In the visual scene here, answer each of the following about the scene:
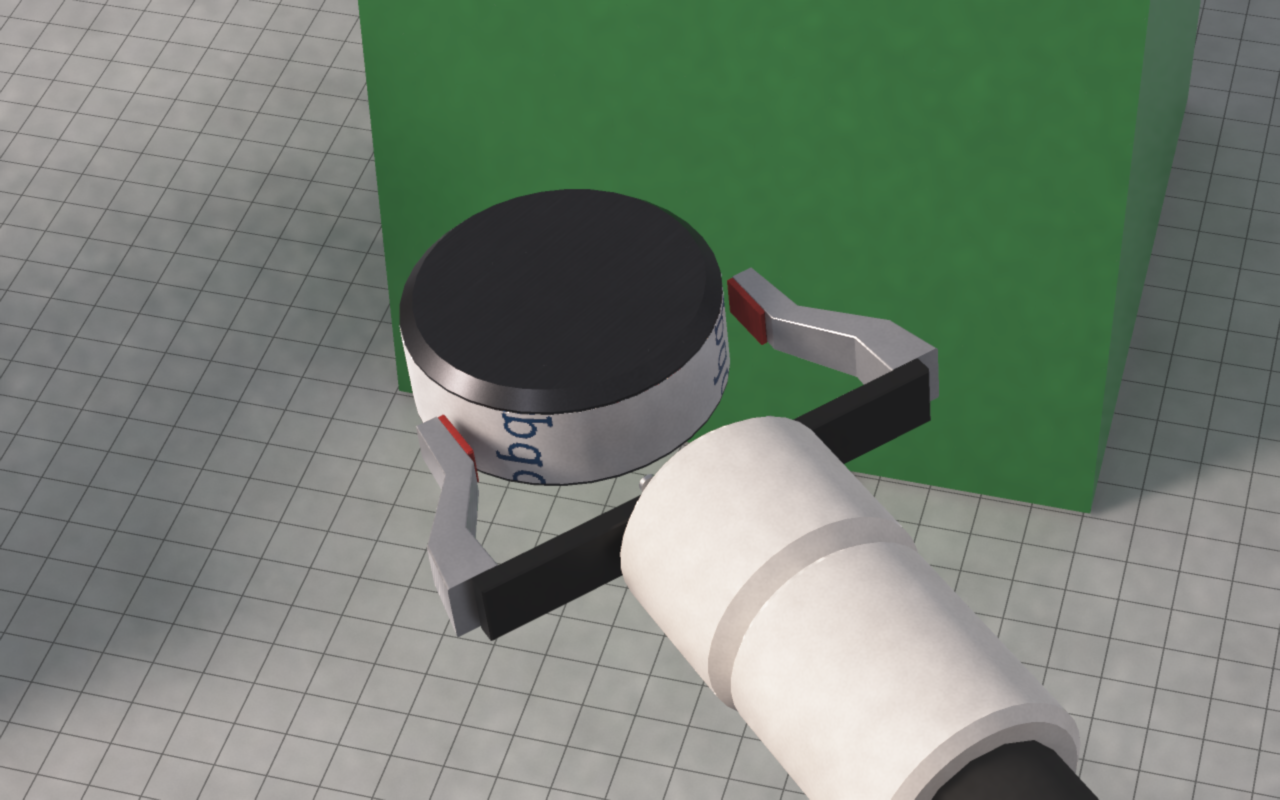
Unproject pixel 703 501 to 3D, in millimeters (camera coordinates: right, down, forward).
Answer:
(15, 24, 707)

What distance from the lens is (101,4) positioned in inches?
86.59

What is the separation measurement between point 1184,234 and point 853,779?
1.375 metres

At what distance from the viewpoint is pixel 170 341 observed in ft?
6.329

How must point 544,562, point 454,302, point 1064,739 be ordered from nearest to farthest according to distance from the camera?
point 1064,739 < point 544,562 < point 454,302

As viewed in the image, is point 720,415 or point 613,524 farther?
point 720,415

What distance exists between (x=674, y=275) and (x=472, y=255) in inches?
2.17

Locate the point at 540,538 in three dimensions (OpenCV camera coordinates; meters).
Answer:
(-0.060, 0.083, 1.794)

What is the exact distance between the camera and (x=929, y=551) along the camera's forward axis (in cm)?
177.9

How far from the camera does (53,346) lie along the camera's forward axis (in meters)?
1.928

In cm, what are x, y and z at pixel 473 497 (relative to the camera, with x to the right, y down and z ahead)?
(-4.2, 2.4, 75.0)

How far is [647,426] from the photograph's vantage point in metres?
0.763

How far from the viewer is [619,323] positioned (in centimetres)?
76.7

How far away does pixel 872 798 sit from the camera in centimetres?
65.5

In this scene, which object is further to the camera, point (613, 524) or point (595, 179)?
point (595, 179)

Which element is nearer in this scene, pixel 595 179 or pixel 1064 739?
pixel 1064 739

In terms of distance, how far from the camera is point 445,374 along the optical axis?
2.500 ft

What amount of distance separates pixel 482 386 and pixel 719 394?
67mm

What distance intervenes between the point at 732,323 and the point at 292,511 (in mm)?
292

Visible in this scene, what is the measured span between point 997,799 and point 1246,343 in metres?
1.303

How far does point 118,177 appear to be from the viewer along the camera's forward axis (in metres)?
2.052

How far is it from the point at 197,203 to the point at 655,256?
4.222 feet

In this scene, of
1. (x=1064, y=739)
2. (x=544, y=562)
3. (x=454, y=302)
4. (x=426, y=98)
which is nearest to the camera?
(x=1064, y=739)
